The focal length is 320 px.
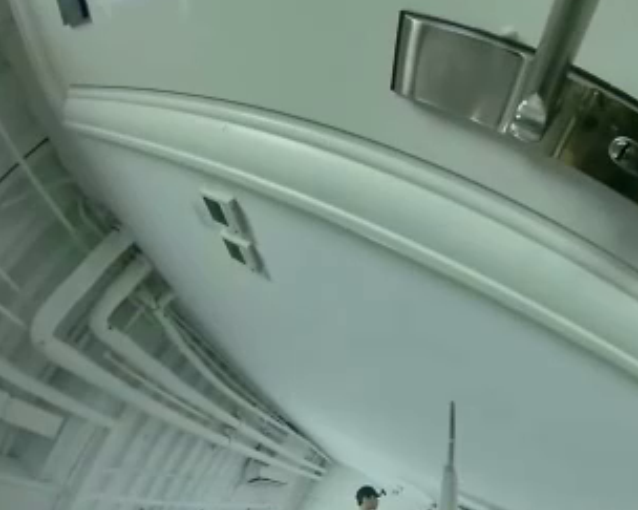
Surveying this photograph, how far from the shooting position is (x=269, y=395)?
2167 mm

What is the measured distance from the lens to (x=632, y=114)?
0.475 ft

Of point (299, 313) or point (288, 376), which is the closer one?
point (299, 313)

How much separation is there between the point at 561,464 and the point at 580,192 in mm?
750

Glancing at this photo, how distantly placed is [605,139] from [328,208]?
296 millimetres

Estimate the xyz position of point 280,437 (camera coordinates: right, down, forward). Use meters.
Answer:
(-0.483, 1.701, 2.869)

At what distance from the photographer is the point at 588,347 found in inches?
9.84

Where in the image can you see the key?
(448, 471)

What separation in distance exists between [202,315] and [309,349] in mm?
713

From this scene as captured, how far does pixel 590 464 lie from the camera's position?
42.3cm

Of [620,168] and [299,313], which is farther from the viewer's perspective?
[299,313]

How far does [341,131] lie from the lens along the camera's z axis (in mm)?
348

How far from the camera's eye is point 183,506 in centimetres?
215.7

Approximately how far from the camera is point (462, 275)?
1.064ft

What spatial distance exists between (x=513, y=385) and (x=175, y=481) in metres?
2.603

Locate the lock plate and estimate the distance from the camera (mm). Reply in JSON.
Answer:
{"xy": [584, 126], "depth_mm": 174}

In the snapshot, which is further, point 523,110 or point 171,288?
point 171,288

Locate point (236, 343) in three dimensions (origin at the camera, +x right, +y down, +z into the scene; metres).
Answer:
(-0.382, 0.371, 1.460)

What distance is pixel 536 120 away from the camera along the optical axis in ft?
0.527
